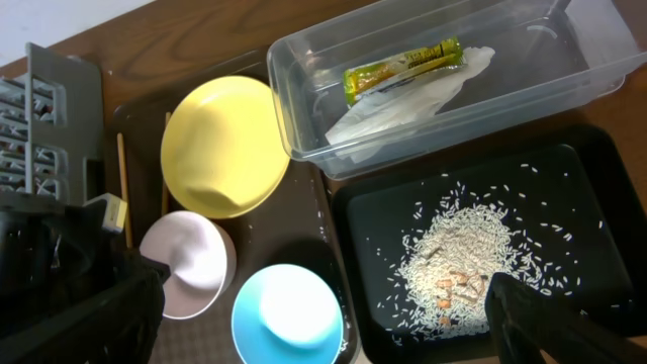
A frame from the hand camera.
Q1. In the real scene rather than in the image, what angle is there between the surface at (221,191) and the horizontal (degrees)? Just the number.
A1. 2

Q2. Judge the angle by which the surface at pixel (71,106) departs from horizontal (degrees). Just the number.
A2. 87

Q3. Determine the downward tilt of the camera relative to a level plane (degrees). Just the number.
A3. 73

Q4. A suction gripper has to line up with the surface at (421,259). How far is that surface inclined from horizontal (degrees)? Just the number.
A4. 1

